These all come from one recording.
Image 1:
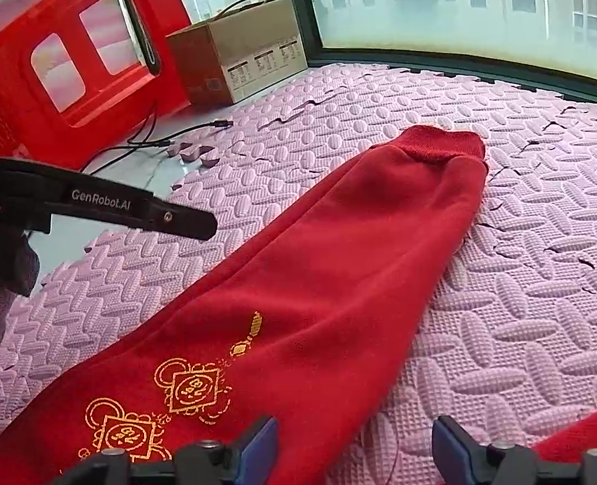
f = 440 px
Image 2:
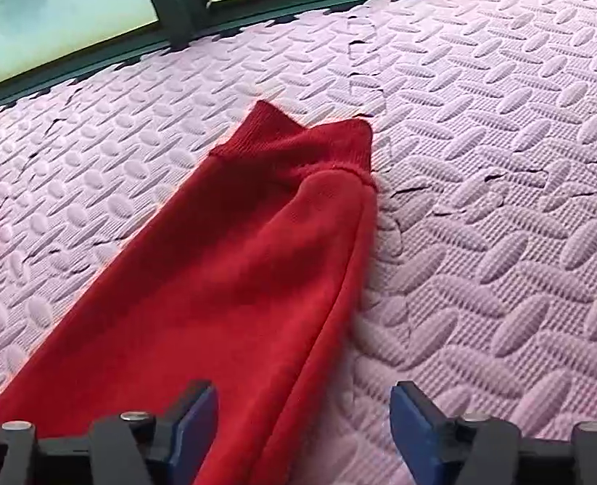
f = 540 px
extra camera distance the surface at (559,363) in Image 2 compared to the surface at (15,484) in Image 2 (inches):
4.5
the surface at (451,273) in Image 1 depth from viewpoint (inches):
9.3
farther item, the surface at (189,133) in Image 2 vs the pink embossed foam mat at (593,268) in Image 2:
surface at (189,133) in Image 2
